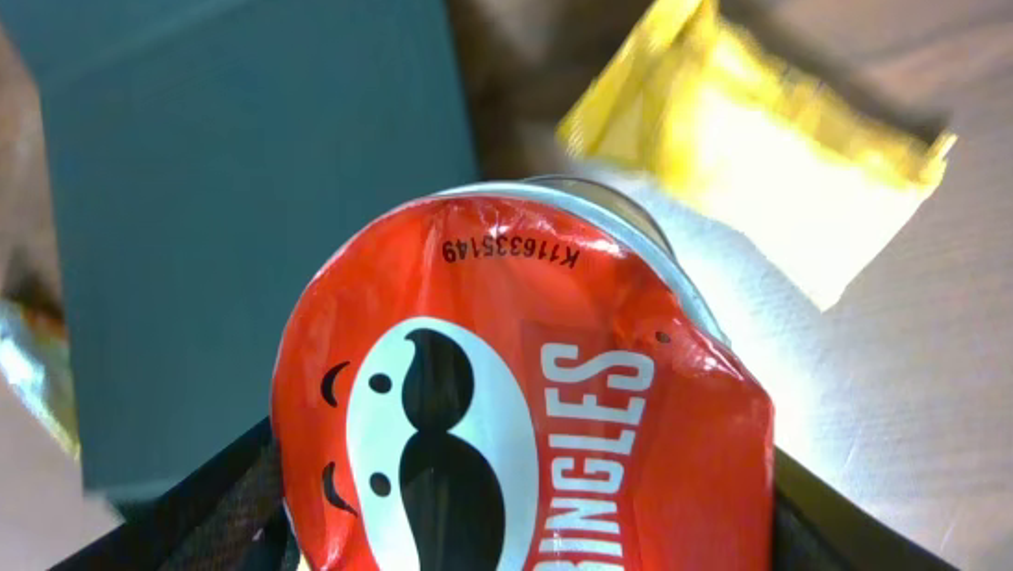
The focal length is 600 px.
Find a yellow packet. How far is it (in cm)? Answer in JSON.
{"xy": [699, 110], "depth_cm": 18.0}
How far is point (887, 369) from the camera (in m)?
0.232
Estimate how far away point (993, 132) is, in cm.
19.1
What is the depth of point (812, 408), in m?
0.246
